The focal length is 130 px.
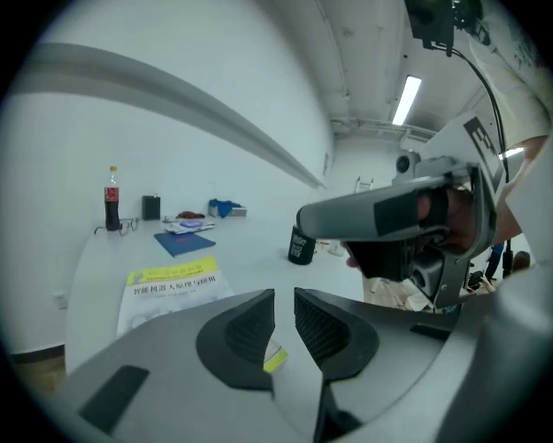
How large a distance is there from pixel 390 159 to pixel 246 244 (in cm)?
415.3

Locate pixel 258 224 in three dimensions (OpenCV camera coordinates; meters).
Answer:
(-0.119, 0.021, 0.892)

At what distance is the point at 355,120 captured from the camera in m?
2.33

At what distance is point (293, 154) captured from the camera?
155.1 centimetres

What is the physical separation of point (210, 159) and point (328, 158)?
3.04 m

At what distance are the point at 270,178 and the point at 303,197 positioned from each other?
114.0 centimetres

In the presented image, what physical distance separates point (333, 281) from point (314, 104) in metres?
2.59

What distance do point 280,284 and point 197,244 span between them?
31.5 centimetres

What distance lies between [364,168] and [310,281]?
12.644ft

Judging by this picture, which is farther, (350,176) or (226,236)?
(350,176)

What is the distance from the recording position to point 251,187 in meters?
1.31

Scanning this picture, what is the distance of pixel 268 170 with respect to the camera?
4.844 feet

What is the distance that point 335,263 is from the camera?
1.490ft

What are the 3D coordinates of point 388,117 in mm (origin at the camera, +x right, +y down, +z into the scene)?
(2462, -2333, 1946)

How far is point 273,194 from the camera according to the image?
167.0cm

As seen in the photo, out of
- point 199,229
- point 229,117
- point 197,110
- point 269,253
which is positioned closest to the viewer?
point 269,253

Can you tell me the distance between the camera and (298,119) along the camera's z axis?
1.47m

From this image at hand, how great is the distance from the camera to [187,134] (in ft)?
2.24

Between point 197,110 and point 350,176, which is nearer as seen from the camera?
point 197,110

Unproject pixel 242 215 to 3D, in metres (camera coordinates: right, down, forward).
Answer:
(-0.266, -0.046, 1.041)

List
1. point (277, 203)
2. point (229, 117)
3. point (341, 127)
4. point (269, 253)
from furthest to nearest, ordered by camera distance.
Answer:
point (341, 127) > point (277, 203) > point (229, 117) > point (269, 253)

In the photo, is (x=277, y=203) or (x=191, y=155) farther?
(x=277, y=203)

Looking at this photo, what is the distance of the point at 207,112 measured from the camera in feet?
2.40
